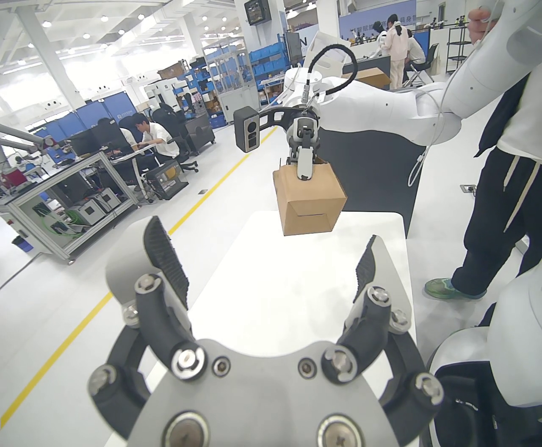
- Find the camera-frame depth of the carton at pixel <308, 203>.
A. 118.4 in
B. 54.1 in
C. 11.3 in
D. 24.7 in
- C. 11.3 in
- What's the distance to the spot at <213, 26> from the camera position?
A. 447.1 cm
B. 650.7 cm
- B. 650.7 cm
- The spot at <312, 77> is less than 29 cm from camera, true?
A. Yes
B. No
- B. No
